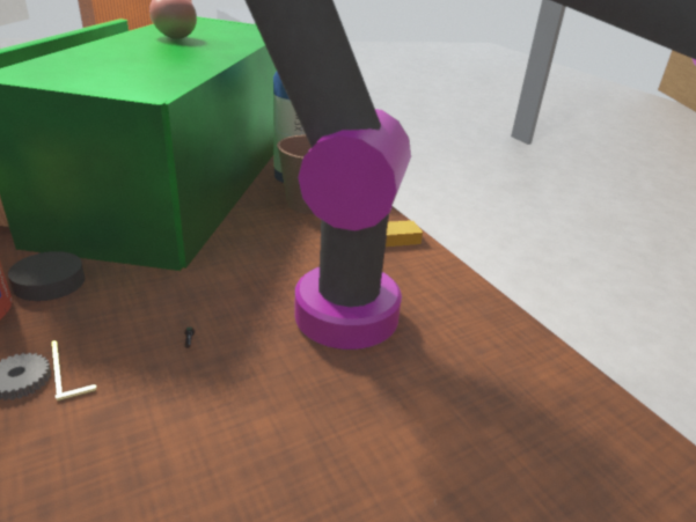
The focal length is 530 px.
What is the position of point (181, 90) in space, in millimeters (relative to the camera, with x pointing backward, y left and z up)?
(-525, 157, 162)

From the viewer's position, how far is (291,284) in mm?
565

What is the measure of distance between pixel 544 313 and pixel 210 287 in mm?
1342

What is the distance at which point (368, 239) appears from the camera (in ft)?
1.458

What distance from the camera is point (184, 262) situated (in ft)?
1.885

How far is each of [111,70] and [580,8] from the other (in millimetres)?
453

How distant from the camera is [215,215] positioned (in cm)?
64.6

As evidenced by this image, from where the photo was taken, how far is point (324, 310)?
1.548 feet

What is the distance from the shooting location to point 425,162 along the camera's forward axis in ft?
8.857

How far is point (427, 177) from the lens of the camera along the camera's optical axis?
8.305 feet

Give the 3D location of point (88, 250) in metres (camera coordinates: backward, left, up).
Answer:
(-0.576, 0.265, 0.011)

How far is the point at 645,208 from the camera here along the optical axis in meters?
2.409

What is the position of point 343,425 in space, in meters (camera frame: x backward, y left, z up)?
(-0.408, 0.003, -0.125)

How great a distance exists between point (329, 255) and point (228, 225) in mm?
245

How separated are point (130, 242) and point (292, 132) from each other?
0.276m

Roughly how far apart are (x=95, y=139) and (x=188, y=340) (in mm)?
205

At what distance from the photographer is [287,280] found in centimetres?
57.0

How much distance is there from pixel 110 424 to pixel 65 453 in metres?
0.032
